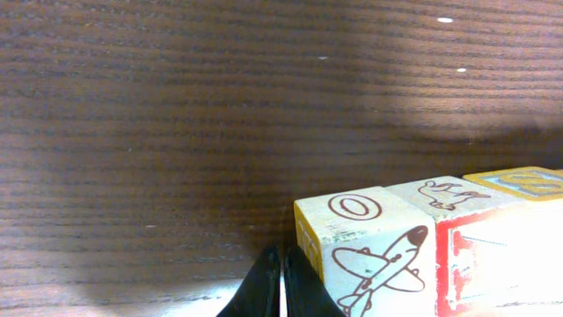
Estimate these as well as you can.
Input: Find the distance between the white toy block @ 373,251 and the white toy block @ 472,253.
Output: 0.030 m
